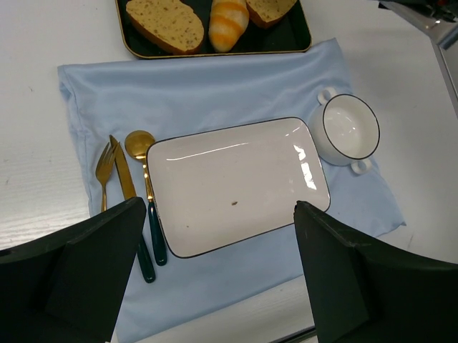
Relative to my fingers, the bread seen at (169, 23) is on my left.
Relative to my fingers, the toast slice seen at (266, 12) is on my right.
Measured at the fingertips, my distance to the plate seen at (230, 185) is 9.7 in.
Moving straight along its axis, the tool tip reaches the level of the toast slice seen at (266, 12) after 16.4 in.
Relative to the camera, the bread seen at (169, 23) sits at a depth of 16.0 in.
